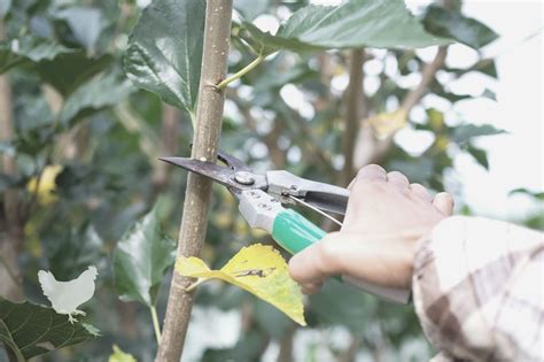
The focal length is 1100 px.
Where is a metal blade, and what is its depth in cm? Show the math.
Pixel: (218, 172)
Opposite edges: (160, 158), (265, 186)
Span in pixels = √((265 - 160)² + (186 - 158)²) = 109 px
Real span ≈ 7.3 cm
Depth = focal length · real span / span in pixels = 1100 · 7.3 / 109 = 73.7 cm
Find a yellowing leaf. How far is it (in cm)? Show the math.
Pixel: (254, 277)
Opposite edges: (179, 257), (301, 293)
Span in pixels = √((301 - 179)² + (293 - 257)²) = 127 px
Real span ≈ 8.1 cm
Depth = focal length · real span / span in pixels = 1100 · 8.1 / 127 = 70.2 cm
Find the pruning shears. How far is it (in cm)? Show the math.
Pixel: (274, 214)
Opposite edges: (160, 159), (410, 294)
Span in pixels = √((410 - 160)² + (294 - 159)²) = 284 px
Real span ≈ 19.4 cm
Depth = focal length · real span / span in pixels = 1100 · 19.4 / 284 = 75.1 cm
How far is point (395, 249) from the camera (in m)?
0.633
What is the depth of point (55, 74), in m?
1.028
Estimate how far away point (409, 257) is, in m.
0.632
